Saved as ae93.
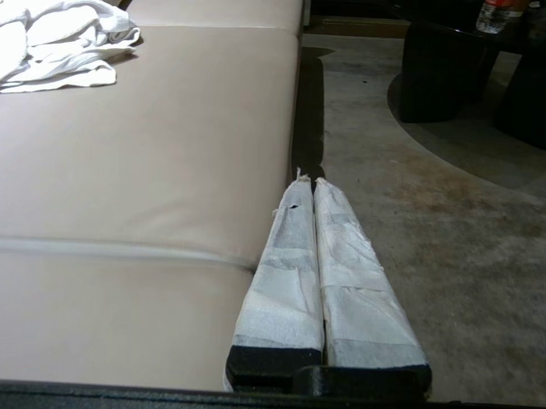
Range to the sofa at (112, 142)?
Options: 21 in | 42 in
21 in
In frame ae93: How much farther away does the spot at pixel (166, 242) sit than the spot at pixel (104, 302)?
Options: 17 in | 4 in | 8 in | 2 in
2 in
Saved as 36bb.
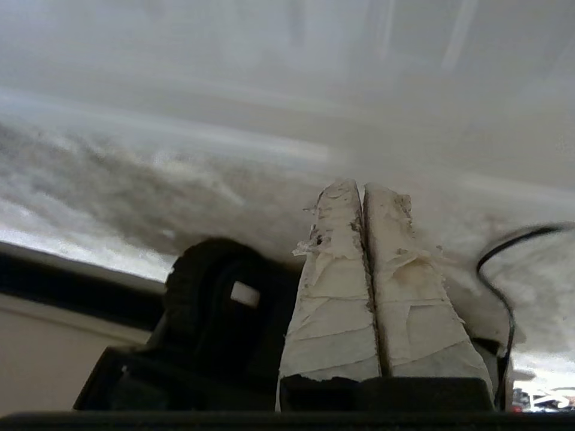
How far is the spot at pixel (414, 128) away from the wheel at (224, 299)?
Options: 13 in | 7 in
13 in
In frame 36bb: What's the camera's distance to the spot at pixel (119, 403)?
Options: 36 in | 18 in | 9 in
18 in
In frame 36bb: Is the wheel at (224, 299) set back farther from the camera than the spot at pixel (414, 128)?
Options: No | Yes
Yes
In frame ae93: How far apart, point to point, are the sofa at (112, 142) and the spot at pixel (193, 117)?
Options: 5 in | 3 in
5 in
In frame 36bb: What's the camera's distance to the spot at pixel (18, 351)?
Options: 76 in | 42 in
42 in
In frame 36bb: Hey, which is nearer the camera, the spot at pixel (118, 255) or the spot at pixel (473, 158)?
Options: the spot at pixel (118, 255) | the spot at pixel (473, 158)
the spot at pixel (473, 158)
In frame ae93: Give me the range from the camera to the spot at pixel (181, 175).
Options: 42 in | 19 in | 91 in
19 in
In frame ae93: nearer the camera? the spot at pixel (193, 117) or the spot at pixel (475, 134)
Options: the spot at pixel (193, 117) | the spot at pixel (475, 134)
the spot at pixel (193, 117)
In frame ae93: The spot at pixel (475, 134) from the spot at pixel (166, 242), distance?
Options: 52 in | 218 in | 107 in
52 in
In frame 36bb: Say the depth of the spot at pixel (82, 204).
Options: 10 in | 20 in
20 in
